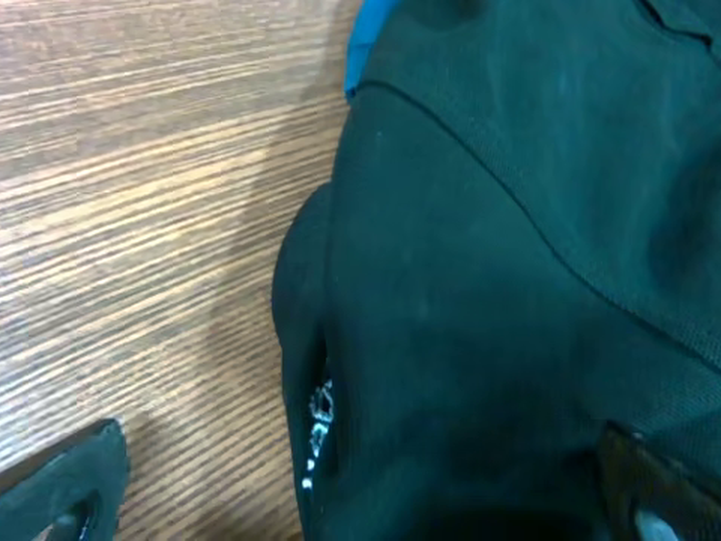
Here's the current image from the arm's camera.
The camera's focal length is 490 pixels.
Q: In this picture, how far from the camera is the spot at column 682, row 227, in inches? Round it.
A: Roughly 7 in.
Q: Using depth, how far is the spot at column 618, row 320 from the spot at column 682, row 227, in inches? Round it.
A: It's about 2 in.
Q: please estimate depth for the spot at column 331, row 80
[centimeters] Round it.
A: Maybe 17 cm.
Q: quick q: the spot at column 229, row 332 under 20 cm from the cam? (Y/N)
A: Y
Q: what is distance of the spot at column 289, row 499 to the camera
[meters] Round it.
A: I'd estimate 0.11 m.
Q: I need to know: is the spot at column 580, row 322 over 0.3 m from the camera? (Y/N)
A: N
